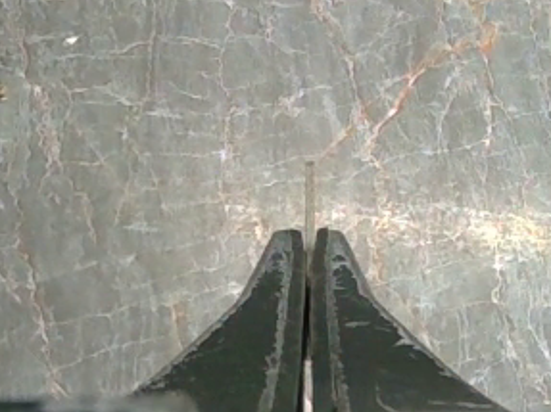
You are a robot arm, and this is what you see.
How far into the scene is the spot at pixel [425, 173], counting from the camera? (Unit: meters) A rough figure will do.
0.36 meters or so.
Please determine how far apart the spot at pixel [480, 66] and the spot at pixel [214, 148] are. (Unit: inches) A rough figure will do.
Somewhere around 5 inches.
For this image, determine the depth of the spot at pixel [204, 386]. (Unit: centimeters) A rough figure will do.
Around 8 centimeters.
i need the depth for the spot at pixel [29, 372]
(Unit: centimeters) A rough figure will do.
The spot at pixel [29, 372] sits about 31 centimeters away.
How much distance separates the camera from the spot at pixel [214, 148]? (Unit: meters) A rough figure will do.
0.34 meters, roughly.
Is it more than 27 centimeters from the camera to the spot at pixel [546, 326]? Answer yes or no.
yes
